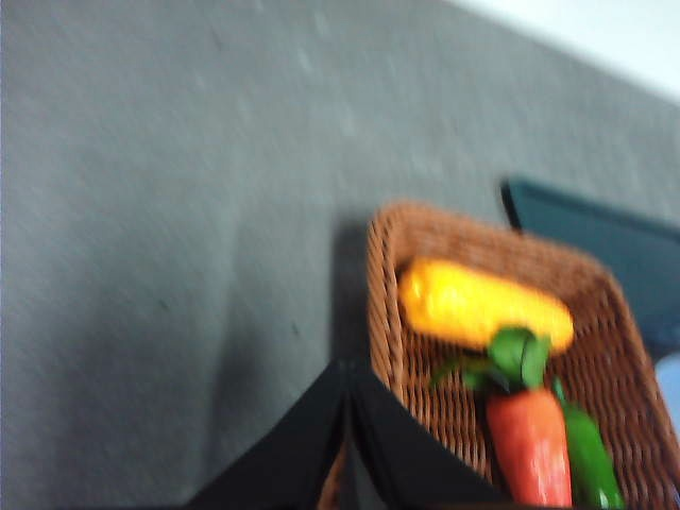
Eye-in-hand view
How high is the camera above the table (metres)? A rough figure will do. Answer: 0.25
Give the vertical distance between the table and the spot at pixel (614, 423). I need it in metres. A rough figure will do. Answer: 0.04
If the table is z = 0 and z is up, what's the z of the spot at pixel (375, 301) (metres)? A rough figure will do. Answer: 0.06
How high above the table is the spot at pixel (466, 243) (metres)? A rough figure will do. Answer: 0.05
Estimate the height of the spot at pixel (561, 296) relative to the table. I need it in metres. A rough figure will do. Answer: 0.04
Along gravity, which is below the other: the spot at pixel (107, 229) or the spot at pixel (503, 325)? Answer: spot at pixel (107, 229)
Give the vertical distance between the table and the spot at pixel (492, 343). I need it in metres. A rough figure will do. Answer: 0.04
